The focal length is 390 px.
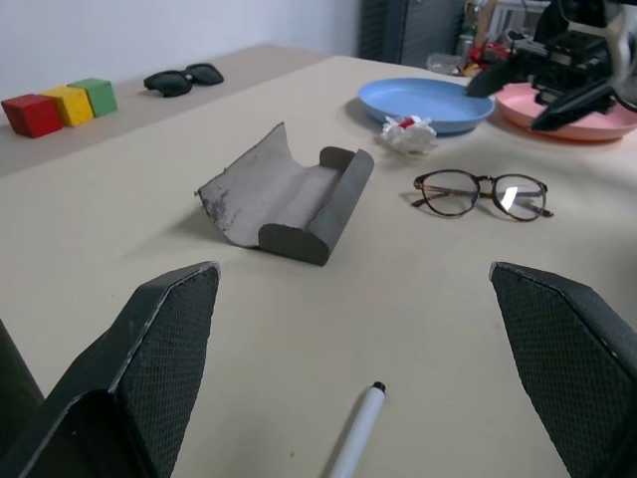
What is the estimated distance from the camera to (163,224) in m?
0.335

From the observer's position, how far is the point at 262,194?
0.369m

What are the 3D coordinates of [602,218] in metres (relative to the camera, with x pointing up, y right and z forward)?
(0.020, 0.254, 0.349)

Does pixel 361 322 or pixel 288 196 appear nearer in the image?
pixel 361 322

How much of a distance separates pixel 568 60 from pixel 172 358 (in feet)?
1.290

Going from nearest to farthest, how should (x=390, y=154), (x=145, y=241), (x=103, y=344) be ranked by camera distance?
(x=103, y=344)
(x=145, y=241)
(x=390, y=154)

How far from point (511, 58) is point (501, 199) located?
0.447 feet

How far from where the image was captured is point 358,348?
0.234m

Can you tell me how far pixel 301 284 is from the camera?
278 millimetres

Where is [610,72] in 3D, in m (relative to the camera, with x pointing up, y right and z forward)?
(0.139, 0.238, 0.318)

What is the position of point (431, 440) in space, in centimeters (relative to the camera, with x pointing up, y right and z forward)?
(-9.7, 5.4, 18.9)

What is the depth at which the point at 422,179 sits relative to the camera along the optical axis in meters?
0.401

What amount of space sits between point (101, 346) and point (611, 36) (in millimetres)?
407

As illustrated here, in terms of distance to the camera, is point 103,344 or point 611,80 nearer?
point 103,344

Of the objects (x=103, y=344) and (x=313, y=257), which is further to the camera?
(x=313, y=257)

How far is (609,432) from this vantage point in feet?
0.198

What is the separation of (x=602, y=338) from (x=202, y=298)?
0.254 feet

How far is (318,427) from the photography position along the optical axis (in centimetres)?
19.4

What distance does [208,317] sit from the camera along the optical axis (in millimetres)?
94

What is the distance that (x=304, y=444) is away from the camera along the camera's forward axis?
187mm

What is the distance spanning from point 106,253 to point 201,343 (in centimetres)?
26.0

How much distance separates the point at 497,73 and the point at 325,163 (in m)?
0.190

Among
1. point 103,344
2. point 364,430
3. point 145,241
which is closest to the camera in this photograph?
point 103,344
